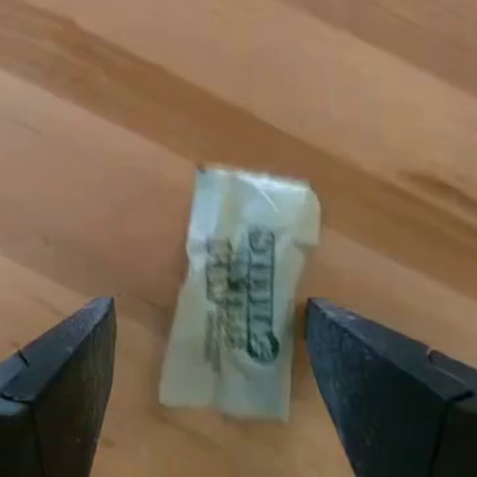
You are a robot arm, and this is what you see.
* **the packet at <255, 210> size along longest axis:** 6cm
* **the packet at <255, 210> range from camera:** 11cm
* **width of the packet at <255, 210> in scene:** 3cm
